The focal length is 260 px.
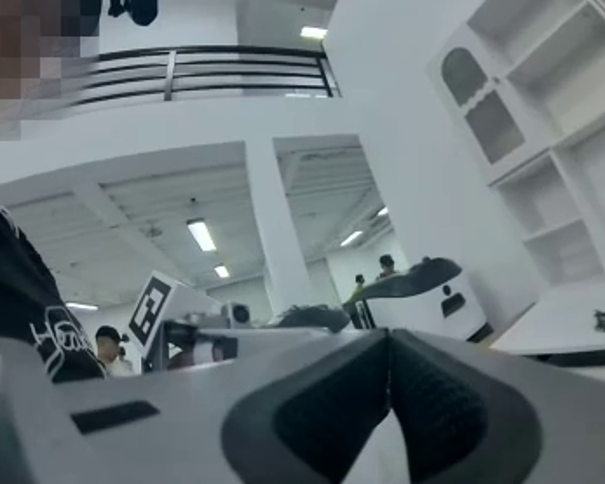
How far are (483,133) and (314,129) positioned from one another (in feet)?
4.996

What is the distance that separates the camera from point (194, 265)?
16.632 ft

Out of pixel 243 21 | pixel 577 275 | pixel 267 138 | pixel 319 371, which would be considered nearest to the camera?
pixel 319 371

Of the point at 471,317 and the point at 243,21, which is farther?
the point at 243,21

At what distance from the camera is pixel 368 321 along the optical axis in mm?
1246

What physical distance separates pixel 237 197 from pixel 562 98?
10.274 feet

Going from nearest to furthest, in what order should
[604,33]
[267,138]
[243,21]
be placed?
1. [604,33]
2. [267,138]
3. [243,21]

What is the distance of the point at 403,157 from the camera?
1645mm

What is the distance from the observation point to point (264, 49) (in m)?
2.454

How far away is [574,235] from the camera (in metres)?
0.673

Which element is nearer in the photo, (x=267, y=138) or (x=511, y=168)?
(x=511, y=168)

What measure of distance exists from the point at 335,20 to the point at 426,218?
7.283 ft

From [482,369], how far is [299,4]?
4.595 meters

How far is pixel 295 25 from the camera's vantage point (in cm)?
325.2

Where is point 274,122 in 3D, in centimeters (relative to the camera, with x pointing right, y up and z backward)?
(-25.7, 92.4, -199.5)

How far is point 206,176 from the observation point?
104.58 inches

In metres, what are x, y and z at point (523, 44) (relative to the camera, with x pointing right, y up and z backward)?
(0.868, 0.829, -0.627)

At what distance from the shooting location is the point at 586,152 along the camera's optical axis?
0.546 metres

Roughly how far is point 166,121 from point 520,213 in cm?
225.0

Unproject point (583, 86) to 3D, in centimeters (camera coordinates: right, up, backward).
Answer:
(97.6, 55.4, -47.2)

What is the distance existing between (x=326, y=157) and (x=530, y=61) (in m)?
2.251

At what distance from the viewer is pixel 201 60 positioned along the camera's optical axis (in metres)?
2.320
